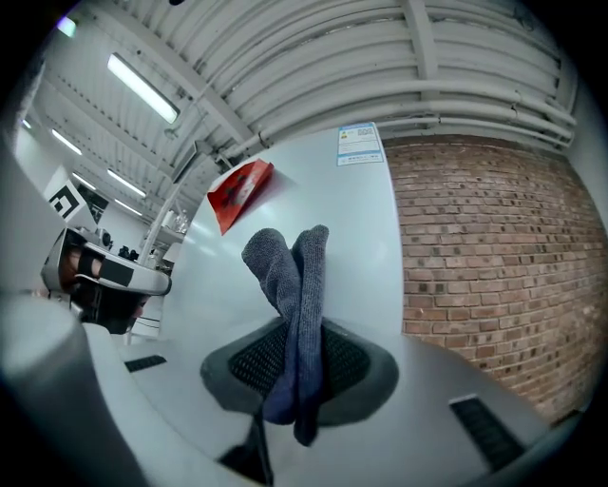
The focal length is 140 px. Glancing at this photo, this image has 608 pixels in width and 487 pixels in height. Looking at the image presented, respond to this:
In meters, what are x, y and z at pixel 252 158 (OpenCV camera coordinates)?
(-0.134, -0.229, 0.329)

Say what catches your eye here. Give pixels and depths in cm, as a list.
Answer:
- fridge [370,228]: 13.4 cm
- cloth [295,314]: 9.2 cm

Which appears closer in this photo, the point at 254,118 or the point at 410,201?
the point at 410,201

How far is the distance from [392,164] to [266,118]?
55.17 inches

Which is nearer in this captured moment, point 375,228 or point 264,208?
point 375,228

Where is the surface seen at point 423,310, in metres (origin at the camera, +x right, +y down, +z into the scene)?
(0.516, 0.276, 0.487)

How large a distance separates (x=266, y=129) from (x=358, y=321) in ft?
5.013

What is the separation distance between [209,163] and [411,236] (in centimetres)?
226.0

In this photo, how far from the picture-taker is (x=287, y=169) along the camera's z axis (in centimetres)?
23.4

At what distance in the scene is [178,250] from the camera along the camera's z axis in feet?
3.113

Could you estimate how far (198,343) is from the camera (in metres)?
0.173

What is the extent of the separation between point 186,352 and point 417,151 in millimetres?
1502

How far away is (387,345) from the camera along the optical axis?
9.1 centimetres

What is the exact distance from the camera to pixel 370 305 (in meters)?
0.108

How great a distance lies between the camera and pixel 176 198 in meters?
0.883

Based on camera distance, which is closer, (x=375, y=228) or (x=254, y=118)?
(x=375, y=228)

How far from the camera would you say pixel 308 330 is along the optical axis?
0.085 m

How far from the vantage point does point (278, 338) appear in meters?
0.084
